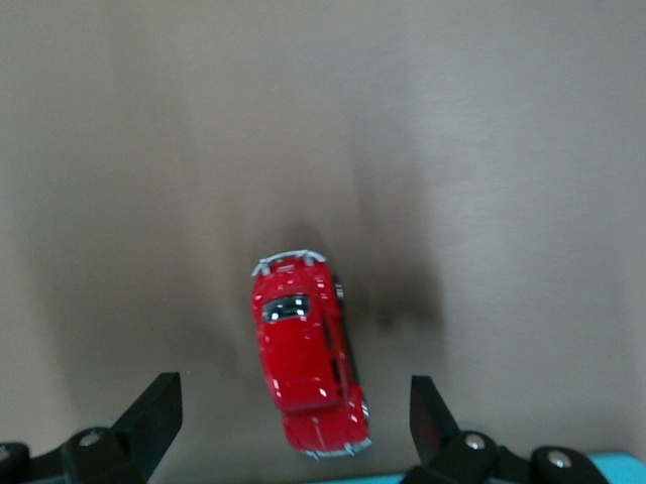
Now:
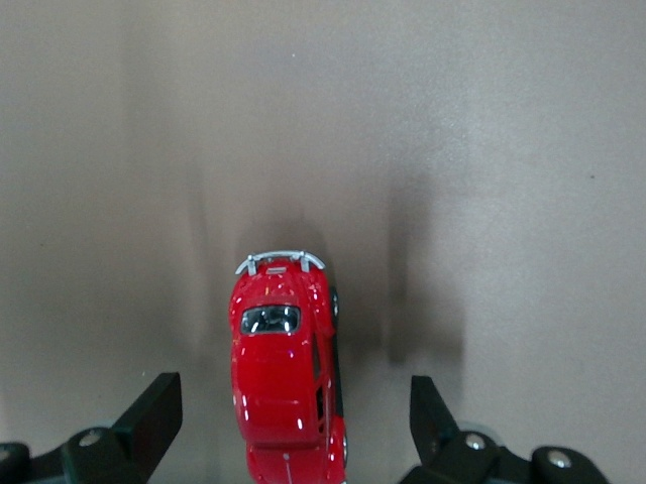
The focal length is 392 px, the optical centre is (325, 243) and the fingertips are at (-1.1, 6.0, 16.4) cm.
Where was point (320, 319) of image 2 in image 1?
[327, 303]
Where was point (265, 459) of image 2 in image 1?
[298, 424]
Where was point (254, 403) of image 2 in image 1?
[283, 380]
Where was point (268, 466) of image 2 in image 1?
[302, 430]
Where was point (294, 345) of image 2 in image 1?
[308, 328]
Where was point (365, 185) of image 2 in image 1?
[351, 184]
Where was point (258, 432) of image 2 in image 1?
[289, 402]
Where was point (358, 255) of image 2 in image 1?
[353, 245]
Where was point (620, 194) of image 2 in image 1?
[563, 166]
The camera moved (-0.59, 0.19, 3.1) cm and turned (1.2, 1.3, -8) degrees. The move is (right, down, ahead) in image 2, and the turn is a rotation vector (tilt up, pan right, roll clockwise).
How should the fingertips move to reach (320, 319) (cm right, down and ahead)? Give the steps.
Same point in image 1: (327, 303)
Lens distortion: small
Without the rotation = (327, 303) rotated by (-1.2, -1.3, 8) degrees = (309, 311)
Parallax in x = 309 - 320 = -11 px
Pixels from centre = 309 - 325 = -16 px
Depth = (focal length · move right - pixels from centre · move ahead) / parallax = (392 · (-0.59) - (-16) · 3.1) / (-11) = (-231.28 - (-49.6)) / (-11) = -181.68 / (-11) = 16.5 cm
Right of the camera = (x - centre x) · depth / focal length = (320 - 325) · 16.5 / 392 = -0.2 cm
Down from the camera = (y - centre y) · depth / focal length = (319 - 243) · 16.5 / 392 = 3.2 cm
From the fingertips = (right, down, depth) - fingertips = (-0.2, 3.2, 16.5) - (-1.1, 6.0, 16.4) = (0.9, -2.8, 0.1) cm
If I closed now, would that point be between the fingertips? no
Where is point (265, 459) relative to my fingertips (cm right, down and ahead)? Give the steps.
Same point in image 1: (298, 424)
Lens distortion: small
Without the rotation = (298, 424) rotated by (-1.2, -1.3, 8) degrees = (263, 428)
Parallax in y = 428 - 459 = -31 px
Pixels from centre = 428 - 243 = 185 px
Depth = (focal length · move down - pixels from centre · move ahead) / parallax = (392 · 0.19 - 185 · 3.1) / (-31) = (74.48 - 573.5) / (-31) = -499.02 / (-31) = 16.1 cm
Right of the camera = (x - centre x) · depth / focal length = (265 - 325) · 16.1 / 392 = -2.5 cm
Down from the camera = (y - centre y) · depth / focal length = (459 - 243) · 16.1 / 392 = 8.9 cm
From the fingertips = (right, down, depth) - fingertips = (-2.5, 8.9, 16.1) - (-1.1, 6.0, 16.4) = (-1.4, 2.9, -0.3) cm
If I closed now, would that point be between the fingertips? no
